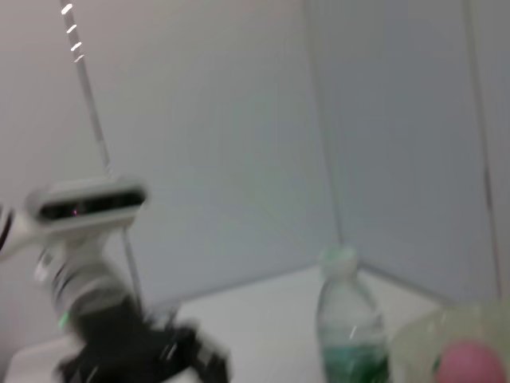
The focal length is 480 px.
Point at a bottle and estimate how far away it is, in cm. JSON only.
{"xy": [351, 335], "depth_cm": 40.5}
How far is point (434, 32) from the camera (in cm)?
57.8
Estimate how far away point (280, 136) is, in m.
0.900
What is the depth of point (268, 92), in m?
0.882
